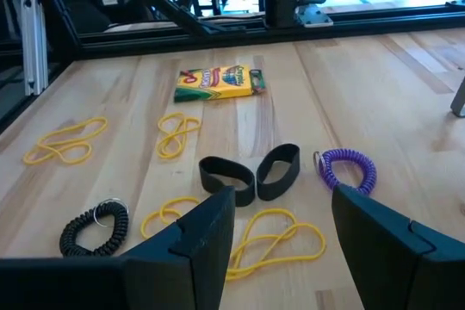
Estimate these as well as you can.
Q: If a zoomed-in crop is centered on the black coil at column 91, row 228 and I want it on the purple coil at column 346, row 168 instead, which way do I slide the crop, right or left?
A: Right
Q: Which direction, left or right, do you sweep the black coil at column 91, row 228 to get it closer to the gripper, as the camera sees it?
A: Right
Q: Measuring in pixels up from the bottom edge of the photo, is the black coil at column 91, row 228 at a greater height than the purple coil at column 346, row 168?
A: No
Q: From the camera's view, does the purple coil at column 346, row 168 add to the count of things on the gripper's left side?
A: No
